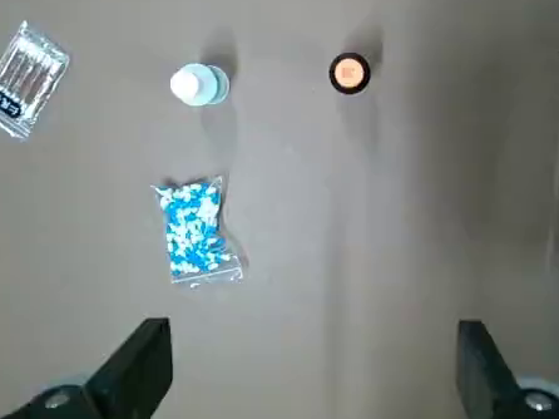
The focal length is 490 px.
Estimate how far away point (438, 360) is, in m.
0.65
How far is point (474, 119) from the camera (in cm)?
59.6
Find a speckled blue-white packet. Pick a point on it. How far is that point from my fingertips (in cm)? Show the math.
Where the fingertips would meet: at (317, 328), depth ≈ 15.6 cm
Speckled blue-white packet: at (203, 257), depth ≈ 63.1 cm
Forward = object depth - fingertip depth = 63.1 - 15.6 = 47.5 cm
Right of the fingertips ≈ -17.3 cm
Down from the fingertips ≈ 6.3 cm
Straight-line distance = sqrt(forward^2 + right^2 + down^2) = sqrt(47.5^2 + (-17.3)^2 + 6.3^2) = 50.9 cm
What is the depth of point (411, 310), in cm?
64.0
